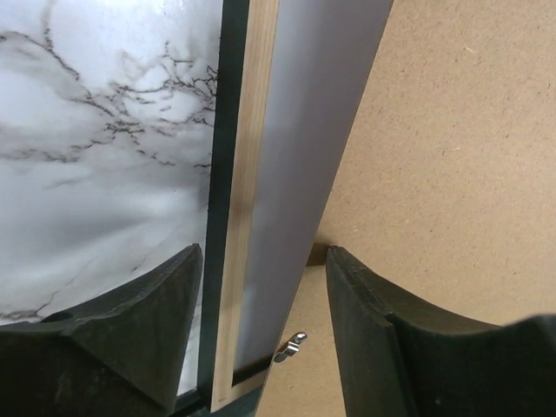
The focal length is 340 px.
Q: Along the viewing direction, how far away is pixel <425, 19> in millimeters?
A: Approximately 122 millimetres.
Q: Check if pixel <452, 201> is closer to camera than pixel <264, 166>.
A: Yes.
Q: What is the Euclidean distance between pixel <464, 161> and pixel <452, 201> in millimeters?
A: Approximately 19 millimetres.
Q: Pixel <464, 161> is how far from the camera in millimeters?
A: Approximately 146 millimetres.
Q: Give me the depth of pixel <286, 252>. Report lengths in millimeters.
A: Approximately 238 millimetres.
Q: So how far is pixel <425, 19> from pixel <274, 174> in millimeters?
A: Approximately 109 millimetres.
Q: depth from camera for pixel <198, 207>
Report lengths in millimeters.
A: Approximately 179 millimetres.
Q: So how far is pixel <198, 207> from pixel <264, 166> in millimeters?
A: Approximately 44 millimetres.
